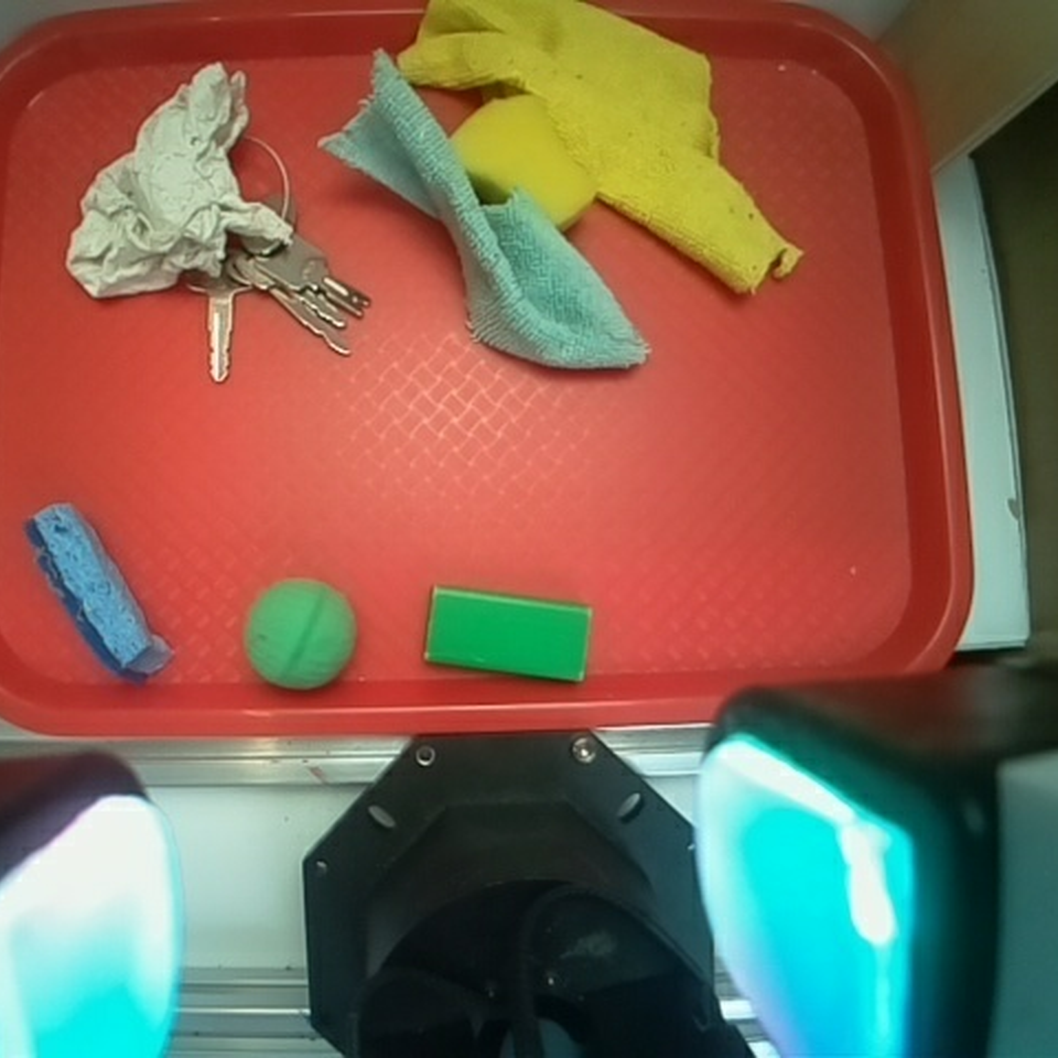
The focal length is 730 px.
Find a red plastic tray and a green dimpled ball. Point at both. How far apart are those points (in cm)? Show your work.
Red plastic tray: at (437, 706), depth ≈ 26.7 cm
Green dimpled ball: at (300, 633), depth ≈ 25.9 cm
Gap across the image ≈ 5.6 cm
Depth gap = 26.7 - 25.9 = 0.8 cm
Distance = √(gap across the image² + depth gap²) = √(5.6² + 0.8²) = 5.7 cm
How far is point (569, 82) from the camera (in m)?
0.27
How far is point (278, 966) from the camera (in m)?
0.28
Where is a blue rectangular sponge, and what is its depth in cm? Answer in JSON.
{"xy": [95, 589], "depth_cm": 26.4}
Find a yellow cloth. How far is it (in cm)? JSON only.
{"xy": [624, 122], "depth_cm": 27.3}
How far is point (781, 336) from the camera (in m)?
0.29
